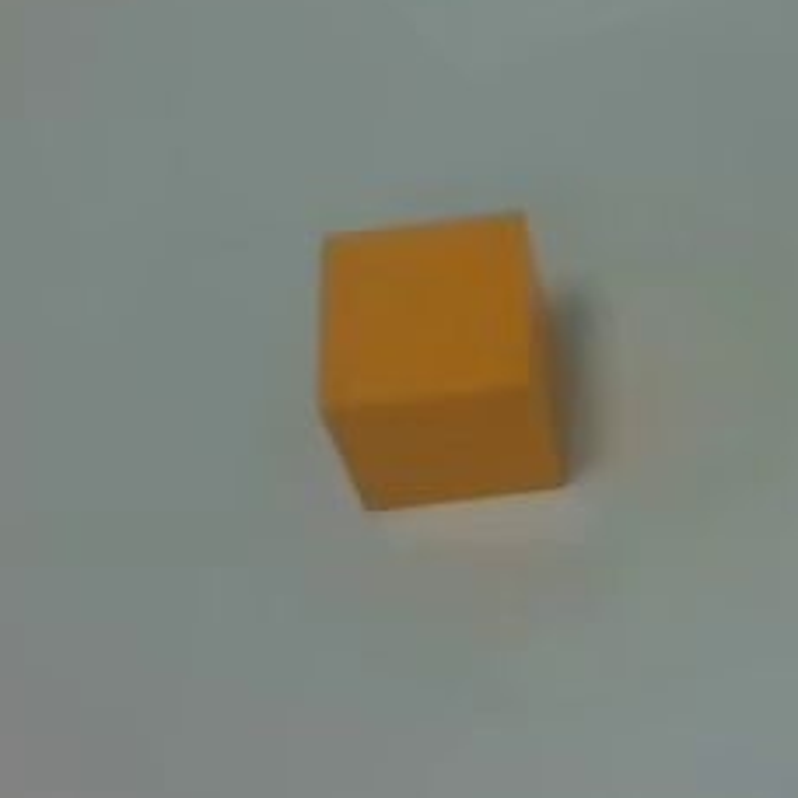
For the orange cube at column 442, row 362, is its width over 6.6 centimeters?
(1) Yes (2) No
2

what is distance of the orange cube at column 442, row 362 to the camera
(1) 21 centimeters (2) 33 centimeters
2

